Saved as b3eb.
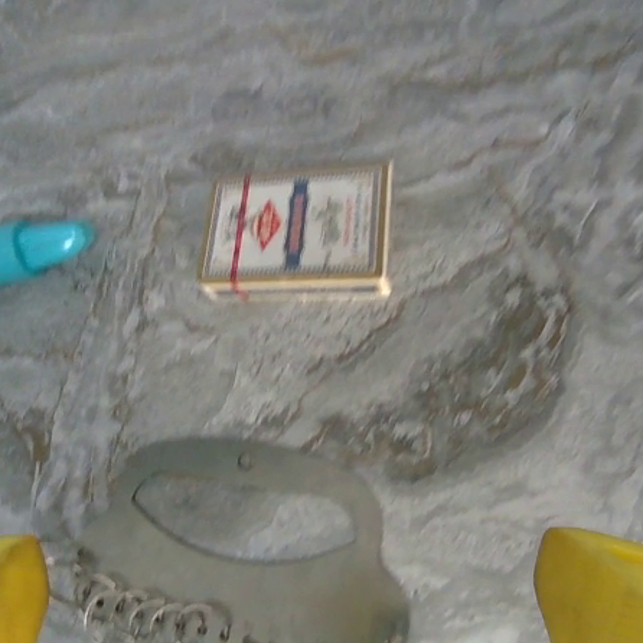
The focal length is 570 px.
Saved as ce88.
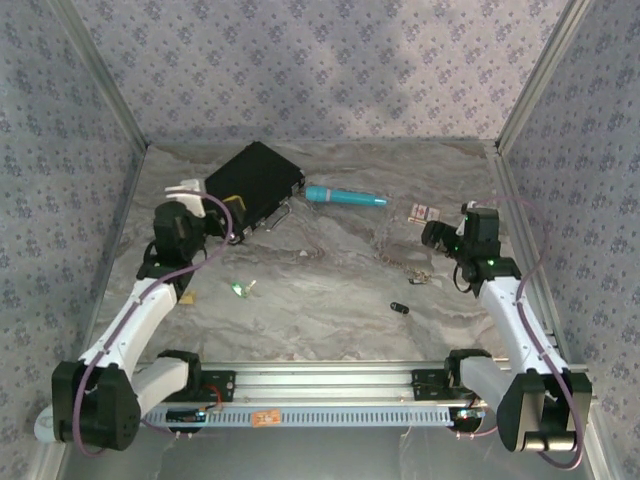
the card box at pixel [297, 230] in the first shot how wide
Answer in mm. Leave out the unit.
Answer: 86
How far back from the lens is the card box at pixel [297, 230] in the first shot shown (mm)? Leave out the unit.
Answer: 259
